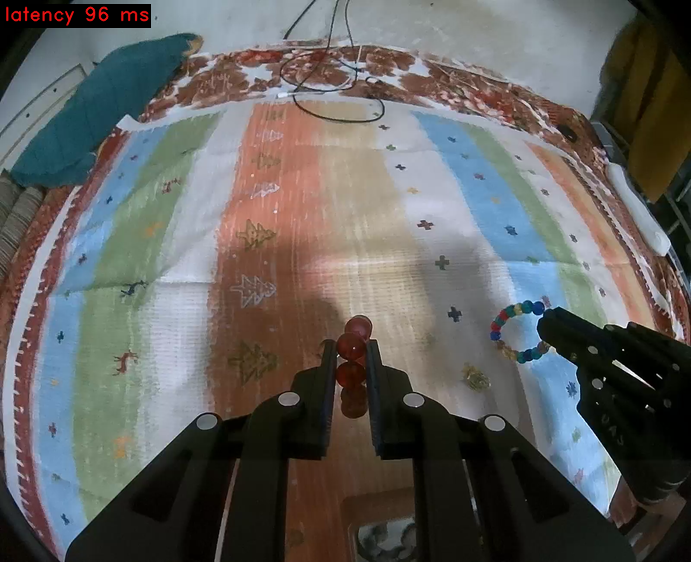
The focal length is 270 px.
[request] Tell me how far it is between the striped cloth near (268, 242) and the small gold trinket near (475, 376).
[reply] 9.5 inches
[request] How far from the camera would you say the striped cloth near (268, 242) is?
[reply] 10.2 inches
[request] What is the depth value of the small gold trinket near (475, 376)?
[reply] 8.6 inches
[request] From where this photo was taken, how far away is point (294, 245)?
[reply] 10.3 inches
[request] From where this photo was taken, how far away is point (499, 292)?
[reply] 10.2 inches
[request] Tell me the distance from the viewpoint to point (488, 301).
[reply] 10.1 inches
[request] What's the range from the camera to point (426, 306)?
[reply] 9.8 inches
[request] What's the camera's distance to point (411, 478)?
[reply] 6.7 inches
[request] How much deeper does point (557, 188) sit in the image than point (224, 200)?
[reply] 5.9 inches
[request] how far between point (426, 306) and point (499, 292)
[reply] 3.7 inches
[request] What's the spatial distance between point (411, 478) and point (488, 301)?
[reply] 7.5 inches
